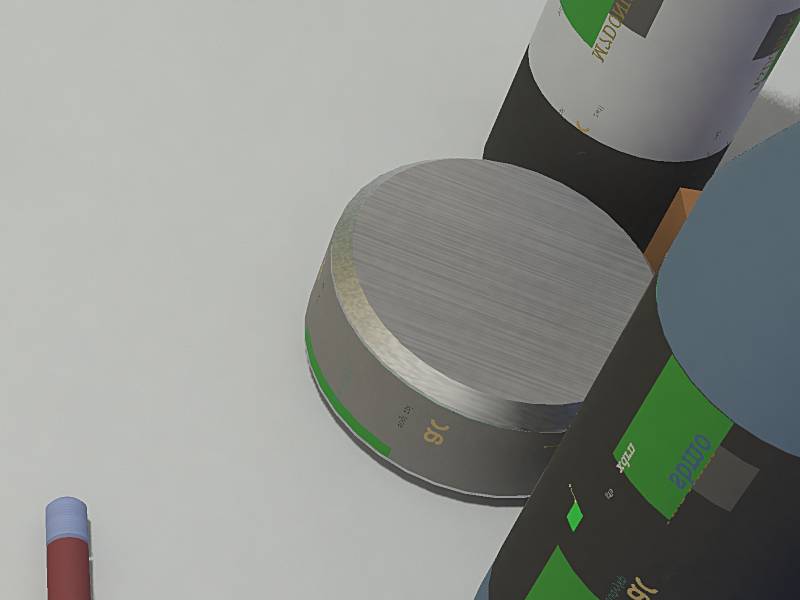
depth from camera for the can at column 468, row 318
(in cm)
Answer:
43.6 cm
Say whether point column 682, row 429 is located less than 40 cm from the camera that shot this. Yes or no?
Answer:
yes
Point column 723, row 222: more than 20 cm from the lens or not? Yes or no?
Answer:
yes
So how far away from us is point column 699, row 32 in this picture? (in cm)
Answer:
45.3 cm
what depth is point column 713, row 138 at
(in cm)
Answer:
48.5 cm
What's the 3D distance the can at column 468, row 318 to point column 401, row 459? (in cm)
Answer:
3.6 cm
Checking: how far is point column 71, row 524 from my camera right now? (in cm)
Answer:
40.1 cm
Does point column 401, row 459 sit beyond the 81 cm mark from the camera? Yes or no?
Answer:
no
